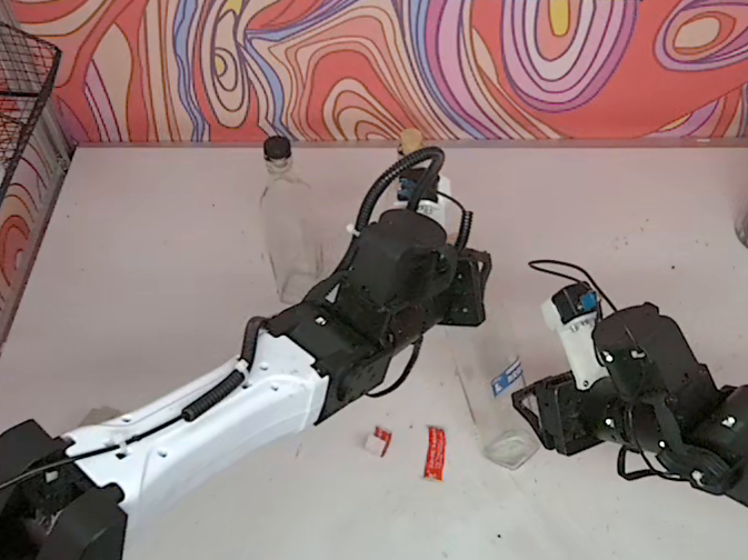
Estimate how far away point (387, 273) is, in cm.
61.9
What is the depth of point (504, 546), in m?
0.863
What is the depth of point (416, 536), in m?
0.875
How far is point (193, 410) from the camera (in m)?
0.502
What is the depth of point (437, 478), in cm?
90.7
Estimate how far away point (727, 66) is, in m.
1.156
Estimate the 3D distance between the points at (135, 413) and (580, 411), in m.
0.400
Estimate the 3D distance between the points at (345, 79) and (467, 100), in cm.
18.7
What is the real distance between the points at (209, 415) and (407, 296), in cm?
19.2
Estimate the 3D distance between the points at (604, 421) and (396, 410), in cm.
31.2
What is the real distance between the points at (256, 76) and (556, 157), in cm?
46.9
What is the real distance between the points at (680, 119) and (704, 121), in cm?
4.0
